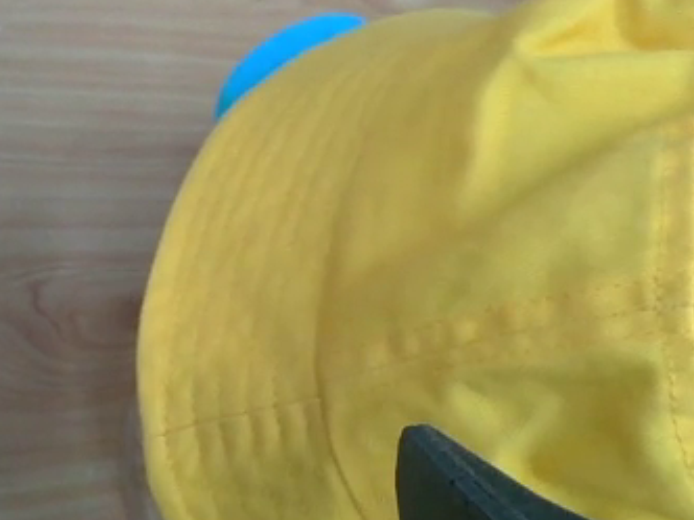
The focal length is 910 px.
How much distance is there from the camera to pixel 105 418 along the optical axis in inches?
14.11

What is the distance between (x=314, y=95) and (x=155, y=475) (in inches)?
4.32

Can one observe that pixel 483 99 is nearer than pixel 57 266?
Yes

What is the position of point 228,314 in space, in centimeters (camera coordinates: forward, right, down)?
(21.7, -2.9, 1.3)

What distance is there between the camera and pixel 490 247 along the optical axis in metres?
0.189

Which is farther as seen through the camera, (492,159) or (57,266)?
(57,266)

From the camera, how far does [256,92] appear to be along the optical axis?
25.5cm

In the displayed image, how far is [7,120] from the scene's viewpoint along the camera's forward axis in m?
0.384

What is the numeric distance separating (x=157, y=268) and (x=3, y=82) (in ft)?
0.696

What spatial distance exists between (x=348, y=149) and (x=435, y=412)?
0.076 meters

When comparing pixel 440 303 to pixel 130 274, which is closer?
pixel 440 303

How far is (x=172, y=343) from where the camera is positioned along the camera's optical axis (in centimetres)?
21.8

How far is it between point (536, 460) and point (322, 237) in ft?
0.235

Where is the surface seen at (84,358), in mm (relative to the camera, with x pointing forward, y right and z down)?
(364, -109, 41)

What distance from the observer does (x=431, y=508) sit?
127mm

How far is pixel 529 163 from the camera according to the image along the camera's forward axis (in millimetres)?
206

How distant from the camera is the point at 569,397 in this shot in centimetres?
17.8
